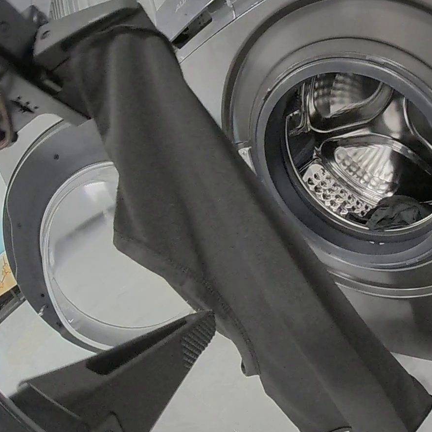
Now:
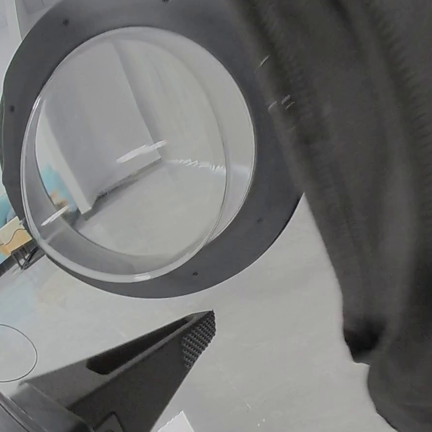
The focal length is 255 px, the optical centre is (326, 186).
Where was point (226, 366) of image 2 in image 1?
[212, 403]
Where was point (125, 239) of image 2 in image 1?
[125, 316]
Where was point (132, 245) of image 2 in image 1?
[131, 320]
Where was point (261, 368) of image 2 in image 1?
[242, 401]
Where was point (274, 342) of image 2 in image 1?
[249, 378]
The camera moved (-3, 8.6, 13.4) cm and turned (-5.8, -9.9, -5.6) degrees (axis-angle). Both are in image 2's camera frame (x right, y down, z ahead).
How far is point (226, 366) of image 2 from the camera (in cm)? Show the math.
Match in image 1: (212, 403)
Lens distortion: too large to triangulate
Depth by eye: about 46.3 cm
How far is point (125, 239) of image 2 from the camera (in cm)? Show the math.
Match in image 1: (125, 316)
Lens distortion: too large to triangulate
Depth by eye: about 29.1 cm
